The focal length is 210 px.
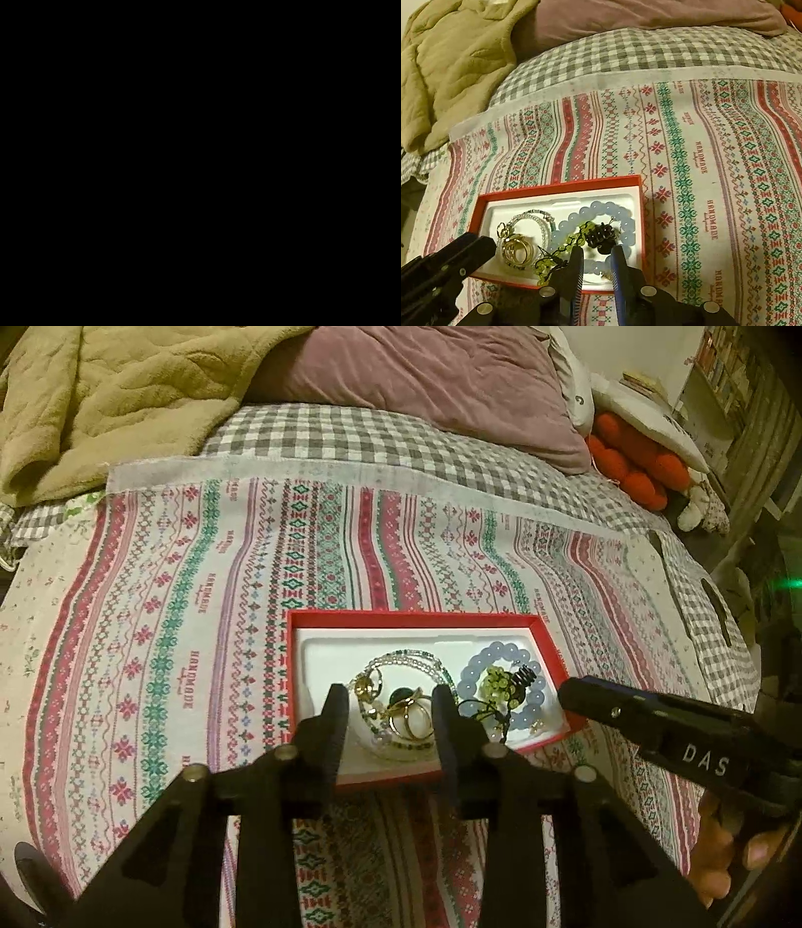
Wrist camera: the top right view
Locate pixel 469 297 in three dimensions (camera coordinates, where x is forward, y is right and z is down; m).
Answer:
(0.185, -0.176, 0.166)

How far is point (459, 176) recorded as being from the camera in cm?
36.8

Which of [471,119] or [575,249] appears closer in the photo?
[575,249]

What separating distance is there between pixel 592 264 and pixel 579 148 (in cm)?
16.3

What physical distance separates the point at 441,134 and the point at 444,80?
0.221 meters

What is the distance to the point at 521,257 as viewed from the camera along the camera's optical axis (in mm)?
167

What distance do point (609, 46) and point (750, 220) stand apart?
364 mm

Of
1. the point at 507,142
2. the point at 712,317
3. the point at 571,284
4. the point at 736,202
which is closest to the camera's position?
the point at 712,317

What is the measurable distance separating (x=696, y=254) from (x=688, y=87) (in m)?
0.223

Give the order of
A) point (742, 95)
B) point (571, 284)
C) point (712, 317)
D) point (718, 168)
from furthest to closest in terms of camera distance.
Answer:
1. point (742, 95)
2. point (718, 168)
3. point (571, 284)
4. point (712, 317)

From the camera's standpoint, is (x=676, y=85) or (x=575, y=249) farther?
(x=676, y=85)

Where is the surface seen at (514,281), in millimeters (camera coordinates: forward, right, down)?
(145, -76, 99)

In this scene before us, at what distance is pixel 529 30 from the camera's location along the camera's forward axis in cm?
45.6

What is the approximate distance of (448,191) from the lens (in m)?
0.344

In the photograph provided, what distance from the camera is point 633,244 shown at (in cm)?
14.8

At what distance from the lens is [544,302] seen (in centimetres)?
6.4

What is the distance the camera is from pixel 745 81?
0.781ft

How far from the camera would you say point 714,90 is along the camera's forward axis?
25.8cm

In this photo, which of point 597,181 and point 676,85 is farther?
point 676,85

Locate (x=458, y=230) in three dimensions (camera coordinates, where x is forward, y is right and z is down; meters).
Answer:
(0.251, -0.222, 0.094)

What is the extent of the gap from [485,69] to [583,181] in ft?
1.674

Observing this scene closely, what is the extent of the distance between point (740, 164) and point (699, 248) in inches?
4.20

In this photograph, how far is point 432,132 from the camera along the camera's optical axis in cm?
44.3
